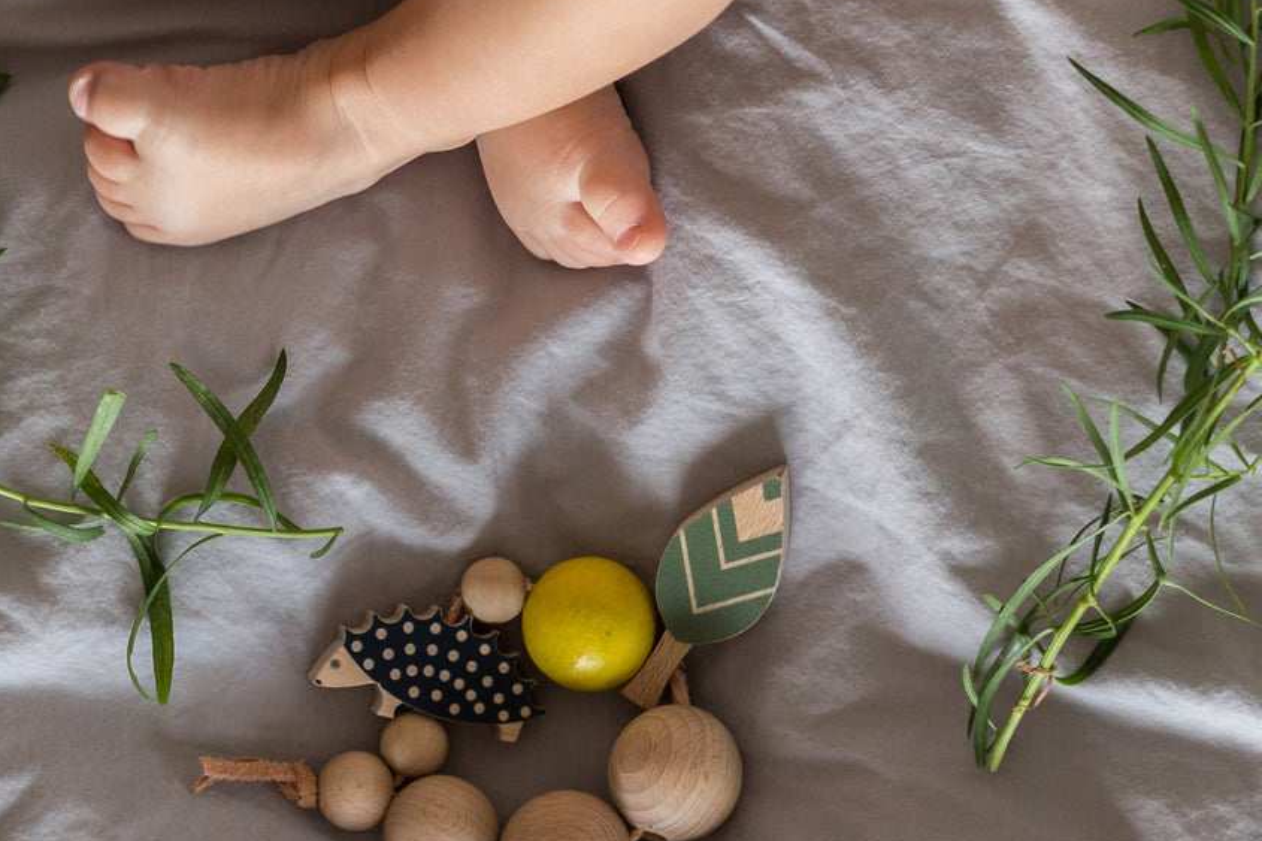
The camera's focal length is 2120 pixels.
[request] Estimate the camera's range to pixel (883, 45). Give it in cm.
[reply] 73.1 centimeters
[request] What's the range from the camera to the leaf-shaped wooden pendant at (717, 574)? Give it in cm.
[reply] 70.5 centimeters
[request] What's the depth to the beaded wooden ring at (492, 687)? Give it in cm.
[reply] 71.5 centimeters
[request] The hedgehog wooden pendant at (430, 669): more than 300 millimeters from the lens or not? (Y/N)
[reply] Y
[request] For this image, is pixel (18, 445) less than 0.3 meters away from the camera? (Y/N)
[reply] N
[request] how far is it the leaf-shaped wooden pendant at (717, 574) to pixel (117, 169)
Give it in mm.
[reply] 245 millimeters
